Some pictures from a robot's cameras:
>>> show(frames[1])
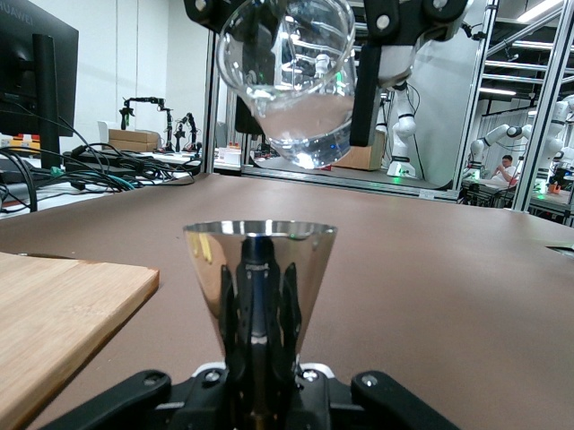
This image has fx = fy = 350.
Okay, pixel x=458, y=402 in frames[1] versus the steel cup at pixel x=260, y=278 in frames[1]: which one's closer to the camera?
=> the steel cup at pixel x=260, y=278 in frames[1]
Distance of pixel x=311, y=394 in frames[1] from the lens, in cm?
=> 10.5 centimetres
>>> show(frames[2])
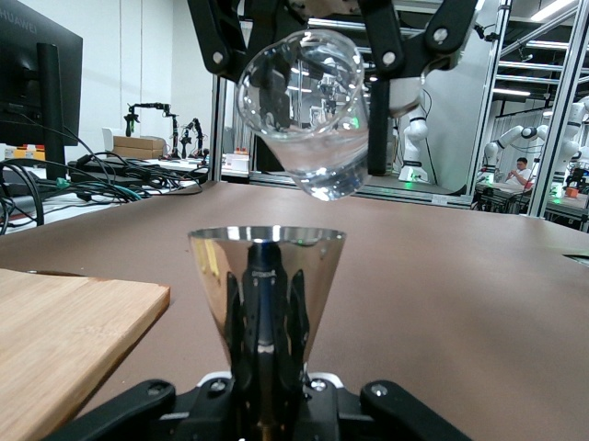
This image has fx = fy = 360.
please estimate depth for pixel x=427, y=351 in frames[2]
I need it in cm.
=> 30.1 centimetres
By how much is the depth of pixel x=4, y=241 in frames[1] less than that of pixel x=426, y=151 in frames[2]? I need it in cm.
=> 212.7 centimetres
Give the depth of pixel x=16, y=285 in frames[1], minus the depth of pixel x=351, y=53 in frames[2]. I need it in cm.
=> 4.9 centimetres
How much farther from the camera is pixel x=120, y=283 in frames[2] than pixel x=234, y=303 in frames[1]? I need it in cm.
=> 23.5 centimetres
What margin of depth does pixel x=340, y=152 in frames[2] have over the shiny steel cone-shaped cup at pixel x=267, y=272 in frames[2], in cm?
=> 14.9 centimetres
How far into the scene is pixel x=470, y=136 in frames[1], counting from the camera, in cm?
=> 183.9 centimetres
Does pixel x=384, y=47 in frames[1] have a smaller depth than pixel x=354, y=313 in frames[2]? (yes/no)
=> yes
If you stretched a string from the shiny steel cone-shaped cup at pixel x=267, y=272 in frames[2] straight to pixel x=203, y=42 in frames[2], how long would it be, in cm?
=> 18.2 centimetres
